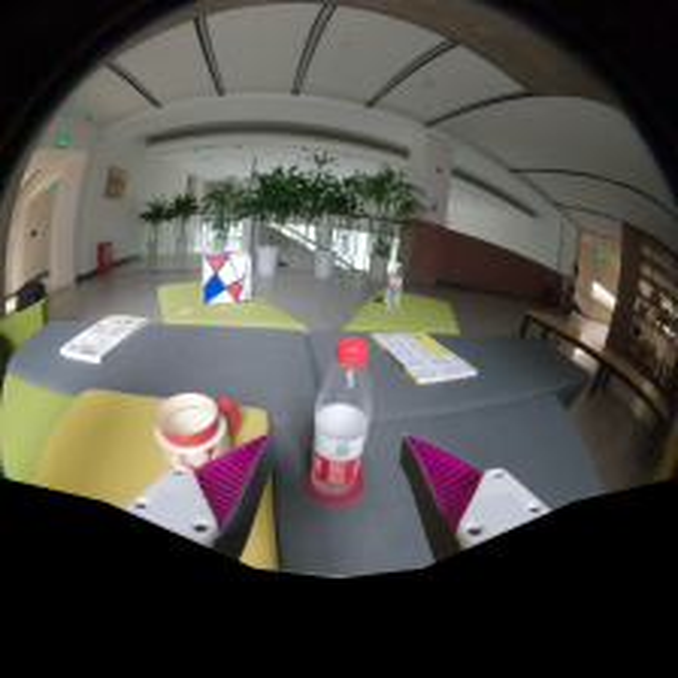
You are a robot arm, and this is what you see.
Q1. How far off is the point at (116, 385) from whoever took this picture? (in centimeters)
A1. Roughly 43.9cm

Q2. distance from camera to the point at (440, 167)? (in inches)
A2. Roughly 150.2in

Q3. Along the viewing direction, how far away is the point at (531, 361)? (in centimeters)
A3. Roughly 91.8cm

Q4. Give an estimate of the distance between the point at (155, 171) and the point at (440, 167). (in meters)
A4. Roughly 6.787m

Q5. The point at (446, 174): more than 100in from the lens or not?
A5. Yep

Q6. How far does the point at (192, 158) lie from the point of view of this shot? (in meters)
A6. Roughly 5.347m

